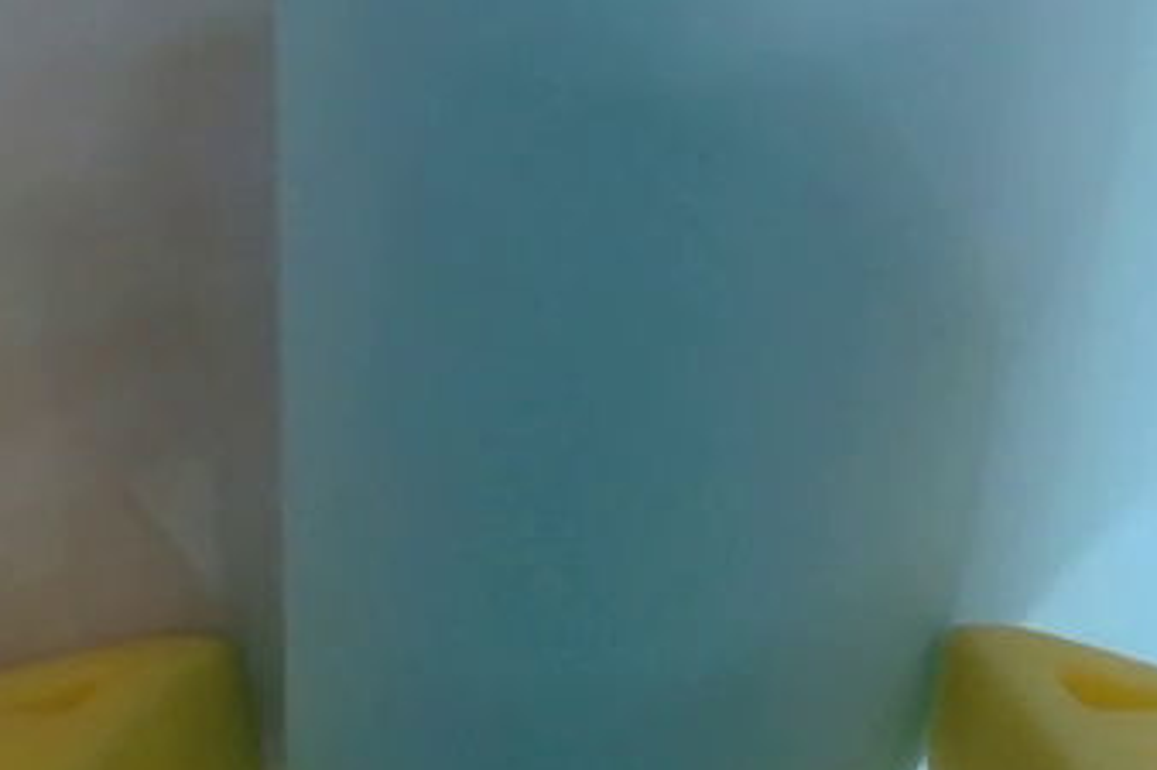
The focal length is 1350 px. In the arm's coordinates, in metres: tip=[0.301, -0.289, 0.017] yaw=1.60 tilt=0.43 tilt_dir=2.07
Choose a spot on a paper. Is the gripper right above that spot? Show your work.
Paper: at (795, 148)
Where the gripper would land: (578, 684)
Error right in the picture: about 0.015 m
Error up in the picture: about 0.037 m
Picture right, in the arm's axes = (cos(yaw), sin(yaw)) = (cos(1.60), sin(1.60)) = (-0.029, 1.000)
Picture up, in the arm's axes = (-sin(yaw), cos(yaw)) = (-1.000, -0.029)
Move = error right * picture right + error up * picture up = 0.015 * (-0.029, 1.000) + 0.037 * (-1.000, -0.029) = (-0.037, 0.014) m
Goal = tip + move = (0.301, -0.289) + (-0.037, 0.014) = (0.264, -0.275) m
Distance to move = sqrt((-0.037)^2 + 0.014^2) = 0.040 m
Lined up (within 0.02 m)? 0.040 >= 0.02, so no
